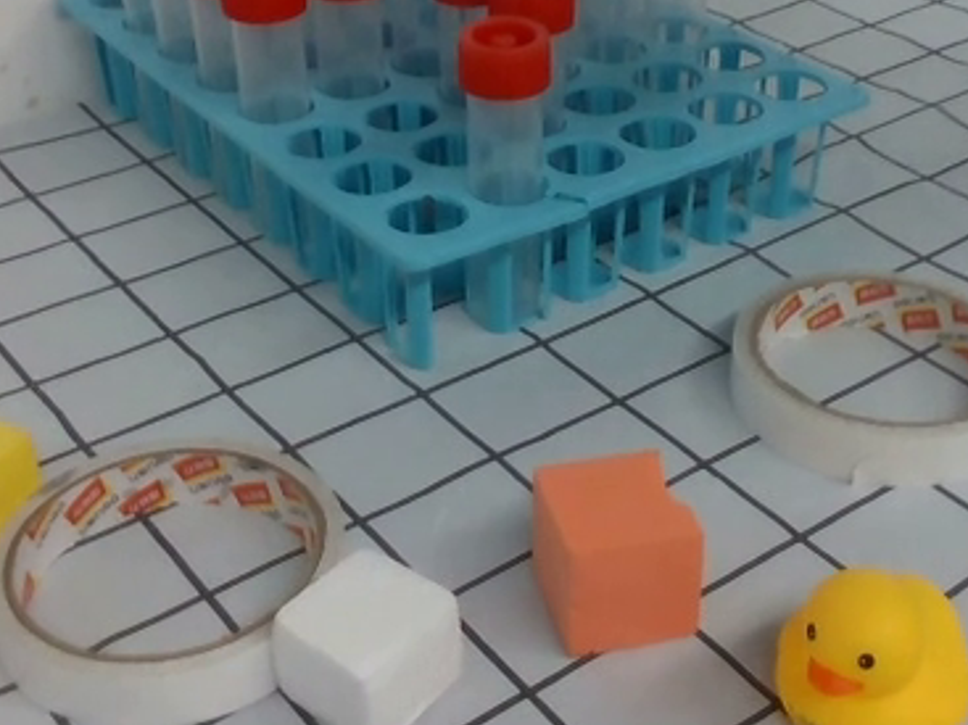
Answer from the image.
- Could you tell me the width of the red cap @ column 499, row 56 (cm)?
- About 2.8 cm
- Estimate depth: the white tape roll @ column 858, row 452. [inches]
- About 18.8 in
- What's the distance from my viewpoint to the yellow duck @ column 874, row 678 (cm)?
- About 37.3 cm
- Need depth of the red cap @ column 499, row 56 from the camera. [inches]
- About 19.4 in
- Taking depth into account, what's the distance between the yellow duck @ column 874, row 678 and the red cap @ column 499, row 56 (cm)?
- About 21.7 cm
